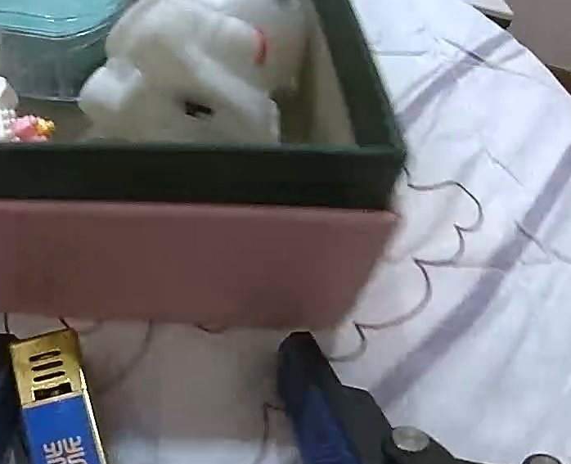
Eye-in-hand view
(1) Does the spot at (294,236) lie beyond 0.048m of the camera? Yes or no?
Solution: Yes.
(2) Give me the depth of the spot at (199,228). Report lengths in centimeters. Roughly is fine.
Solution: 9
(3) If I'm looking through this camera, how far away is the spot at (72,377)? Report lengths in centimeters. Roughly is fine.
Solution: 10
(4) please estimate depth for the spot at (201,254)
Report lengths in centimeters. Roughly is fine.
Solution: 10
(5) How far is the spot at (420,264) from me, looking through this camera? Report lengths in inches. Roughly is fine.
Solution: 6
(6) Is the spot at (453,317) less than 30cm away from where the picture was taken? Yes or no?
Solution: Yes.
